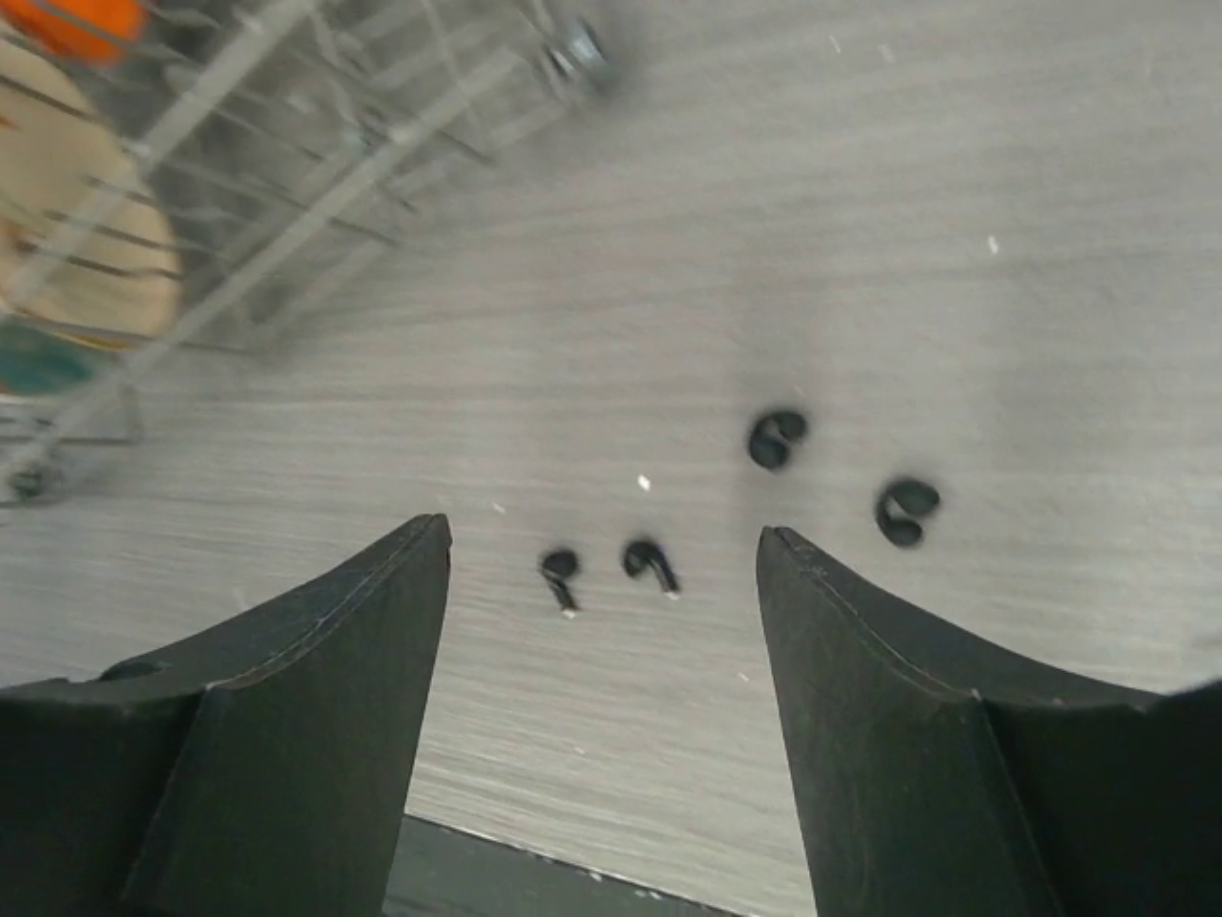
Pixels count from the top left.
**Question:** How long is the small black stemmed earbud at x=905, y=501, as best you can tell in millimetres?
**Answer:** 26mm

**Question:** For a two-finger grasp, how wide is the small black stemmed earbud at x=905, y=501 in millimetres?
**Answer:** 18mm

